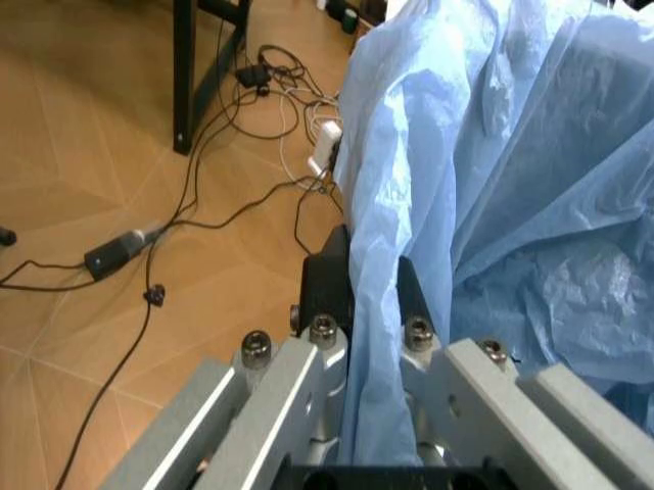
Please tell me the depth of the point at <88, 130> as seen from the camera.
(A) 312.3 centimeters (B) 111.4 centimeters (C) 186.5 centimeters
B
How far back from the lens is the point at <244, 252>?
(A) 155.8 centimeters (B) 226.6 centimeters (C) 329.6 centimeters (D) 107.1 centimeters
D
Give me the range from the camera to the point at <68, 244>.
(A) 43.6 centimeters (B) 376.9 centimeters (C) 183.7 centimeters (D) 89.5 centimeters
D
Let me check the distance from the point at <320, 87> to the point at <244, 252>.
(A) 97.9 centimeters (B) 52.1 centimeters (C) 14.7 centimeters (D) 27.7 centimeters
A
Which is closer: the point at <137, 149>, the point at <320, 87>?
(A) the point at <137, 149> (B) the point at <320, 87>
A
Distance of the point at <118, 170> from the lens?
(A) 213.9 centimeters (B) 106.8 centimeters
B
How far does the camera sit from the point at <118, 273>?
(A) 90.1 centimeters (B) 64.1 centimeters (C) 45.6 centimeters
A
need distance the point at <88, 130> to the point at <68, 244>
(A) 38.2 centimeters (B) 135.4 centimeters (C) 71.9 centimeters (D) 254.8 centimeters
A
